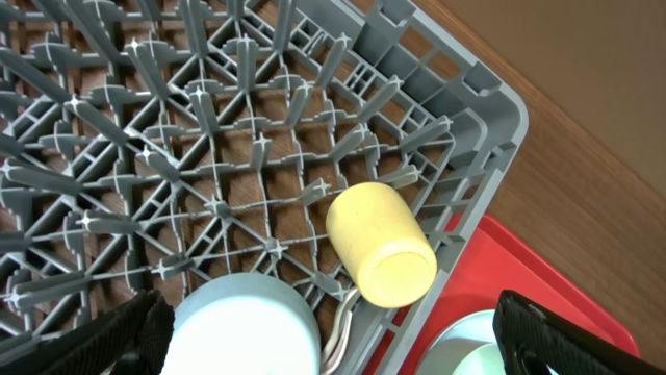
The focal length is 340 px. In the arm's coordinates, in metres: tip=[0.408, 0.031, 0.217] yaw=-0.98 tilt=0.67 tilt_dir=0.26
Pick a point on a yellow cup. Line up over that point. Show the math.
Yellow cup: pixel (373, 229)
Going straight down, the gripper lands at: (272, 266)
Error right in the image ≈ 0.062 m
Error up in the image ≈ 0.030 m
Image right, in the arm's axes = (cos(yaw), sin(yaw)) = (cos(-0.98), sin(-0.98)) = (0.557, -0.830)
Image up, in the arm's axes = (-sin(yaw), cos(yaw)) = (0.830, 0.557)
Move = error right × image right + error up × image up = 0.062 × (0.557, -0.830) + 0.030 × (0.830, 0.557) = (0.059, -0.035) m
Target = tip + move = (0.408, 0.031) + (0.059, -0.035) = (0.467, -0.004) m
Distance to move = √(0.059² + (-0.035)²) = 0.069 m
Lined up before moving (within 0.02 m)? 0.069 ≥ 0.02, so no
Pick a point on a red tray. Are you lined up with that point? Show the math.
Red tray: pixel (501, 266)
Going straight down, the gripper lands at: (272, 266)
Error right in the image ≈ 0.250 m
Error up in the image ≈ -0.002 m
Image right, in the arm's axes = (cos(yaw), sin(yaw)) = (cos(-0.98), sin(-0.98)) = (0.557, -0.830)
Image up, in the arm's axes = (-sin(yaw), cos(yaw)) = (0.830, 0.557)
Move = error right × image right + error up × image up = 0.250 × (0.557, -0.830) + (-0.002) × (0.830, 0.557) = (0.138, -0.209) m
Target = tip + move = (0.408, 0.031) + (0.138, -0.209) = (0.546, -0.178) m
Distance to move = √(0.138² + (-0.209)²) = 0.250 m
Lined up (within 0.02 m)? 0.250 ≥ 0.02, so no
